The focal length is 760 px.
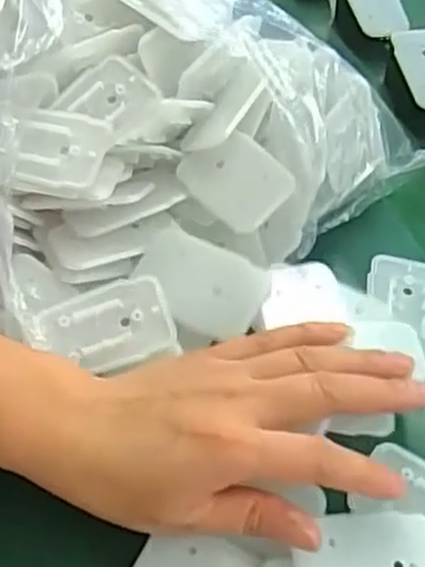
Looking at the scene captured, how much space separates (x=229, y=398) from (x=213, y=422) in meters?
0.01

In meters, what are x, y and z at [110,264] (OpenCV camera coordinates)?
(-0.054, -0.011, 0.397)

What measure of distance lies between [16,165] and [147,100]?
8.0 cm

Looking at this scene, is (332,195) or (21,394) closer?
(21,394)

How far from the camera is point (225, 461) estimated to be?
0.985 feet

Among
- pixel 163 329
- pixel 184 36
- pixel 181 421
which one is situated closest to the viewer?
pixel 181 421

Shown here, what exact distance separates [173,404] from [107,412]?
2.8 centimetres

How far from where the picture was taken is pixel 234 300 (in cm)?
38.3

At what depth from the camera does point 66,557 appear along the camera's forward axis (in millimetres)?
327

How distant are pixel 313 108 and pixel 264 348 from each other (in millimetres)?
150

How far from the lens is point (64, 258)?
1.312ft

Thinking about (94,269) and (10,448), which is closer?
(10,448)

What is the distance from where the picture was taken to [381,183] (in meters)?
0.46

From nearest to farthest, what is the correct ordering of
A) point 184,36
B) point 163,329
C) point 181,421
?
point 181,421 → point 163,329 → point 184,36

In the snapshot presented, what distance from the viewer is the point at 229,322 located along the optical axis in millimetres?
378

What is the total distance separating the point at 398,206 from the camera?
1.583 ft

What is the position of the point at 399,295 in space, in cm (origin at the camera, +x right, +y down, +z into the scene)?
(10.5, 0.6, 43.2)

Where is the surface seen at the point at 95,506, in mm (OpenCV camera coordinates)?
(-48, 90, 316)

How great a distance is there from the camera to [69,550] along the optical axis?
32.8cm

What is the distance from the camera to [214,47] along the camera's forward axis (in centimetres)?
41.2

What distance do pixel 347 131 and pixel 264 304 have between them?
11.5 cm

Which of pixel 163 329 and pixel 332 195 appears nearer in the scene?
pixel 163 329
